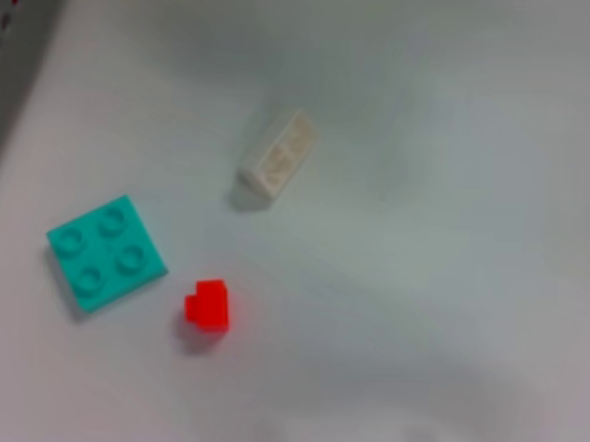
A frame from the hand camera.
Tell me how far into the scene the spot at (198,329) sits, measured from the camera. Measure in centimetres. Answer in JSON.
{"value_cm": 21.5}
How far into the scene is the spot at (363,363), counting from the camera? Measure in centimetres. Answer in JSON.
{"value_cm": 21.4}
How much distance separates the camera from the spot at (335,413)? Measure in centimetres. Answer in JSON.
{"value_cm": 20.9}
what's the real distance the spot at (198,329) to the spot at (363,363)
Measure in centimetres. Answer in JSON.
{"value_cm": 5.9}
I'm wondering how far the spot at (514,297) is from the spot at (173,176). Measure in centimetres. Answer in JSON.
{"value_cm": 13.3}
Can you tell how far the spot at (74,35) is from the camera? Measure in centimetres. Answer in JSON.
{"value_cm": 25.0}
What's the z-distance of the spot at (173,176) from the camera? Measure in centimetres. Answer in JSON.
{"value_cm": 23.3}
